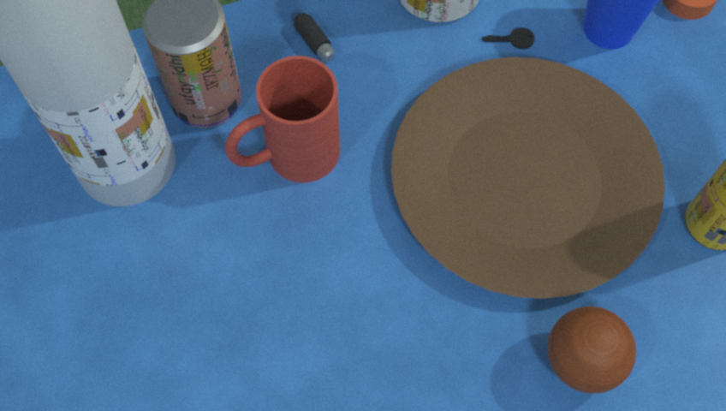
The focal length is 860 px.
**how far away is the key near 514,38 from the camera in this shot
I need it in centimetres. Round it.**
I'd say 83cm.

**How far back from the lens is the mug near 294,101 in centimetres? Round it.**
Roughly 76cm.

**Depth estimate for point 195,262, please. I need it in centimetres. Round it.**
The camera is 73cm from point 195,262.

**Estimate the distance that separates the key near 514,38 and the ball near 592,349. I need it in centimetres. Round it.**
Approximately 33cm.

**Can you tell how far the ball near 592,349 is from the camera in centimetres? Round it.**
Approximately 63cm.

